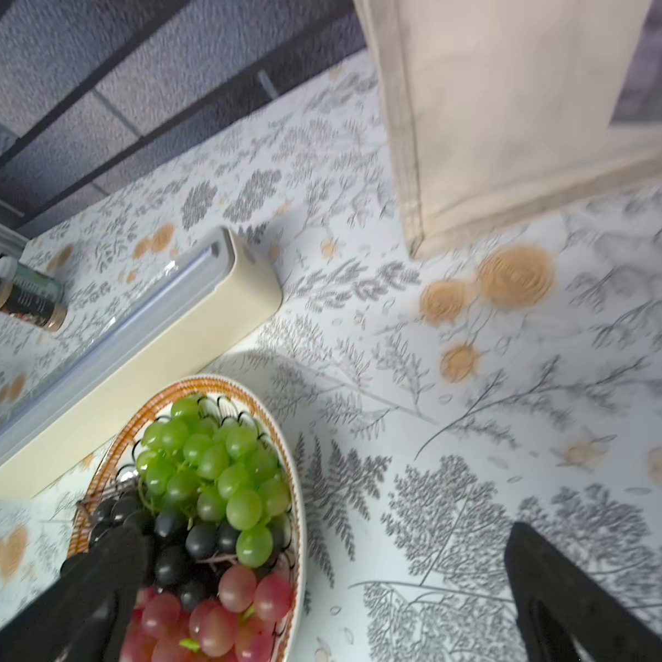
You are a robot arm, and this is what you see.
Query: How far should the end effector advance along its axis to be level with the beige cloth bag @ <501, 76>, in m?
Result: I'd say 0.124 m.
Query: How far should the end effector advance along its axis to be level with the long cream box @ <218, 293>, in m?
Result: I'd say 0.186 m.
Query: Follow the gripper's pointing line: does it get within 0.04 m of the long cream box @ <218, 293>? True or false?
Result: False.
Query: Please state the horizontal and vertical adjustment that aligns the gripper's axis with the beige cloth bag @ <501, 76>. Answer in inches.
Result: The in-plane displacement from the gripper axis to the beige cloth bag @ <501, 76> amounts to 3.0 in right and 4.3 in up.
